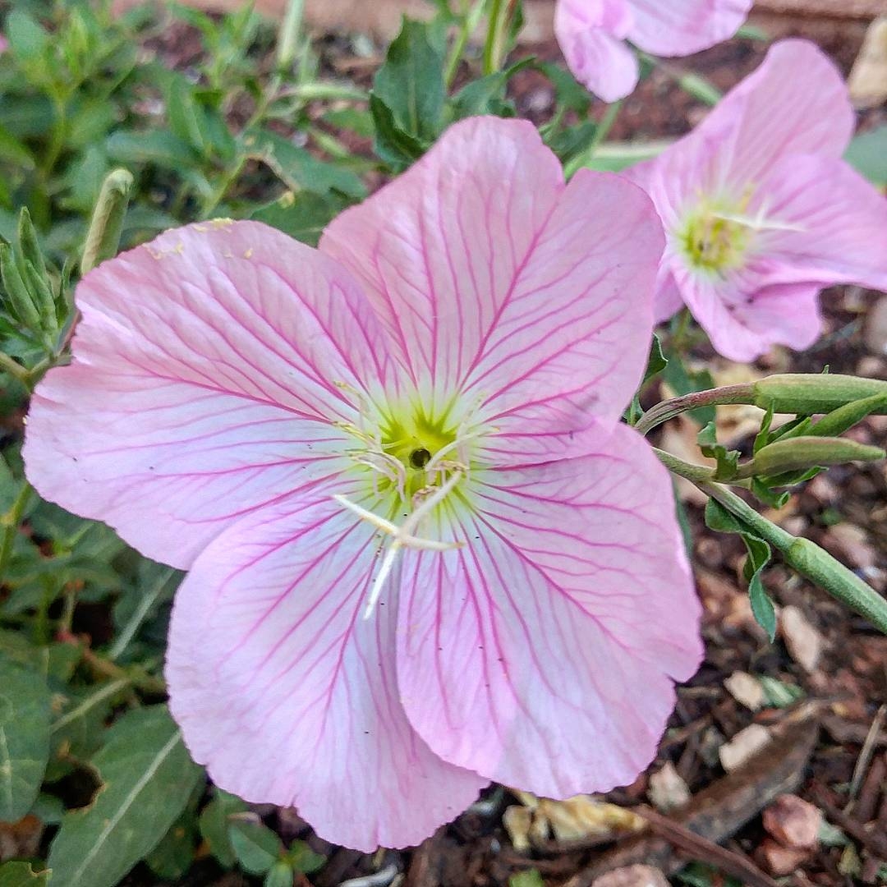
> If I drew a straight line from the green leaf at pixel (751, 565) to the wood chip at pixel (801, 638), how long would it be?
7.3cm
> What's the camera's distance to the wood chip at pixel (801, 638)?
18.0cm
> In the real world, how wide is the pink petal at pixel (554, 624)?
2.5cm
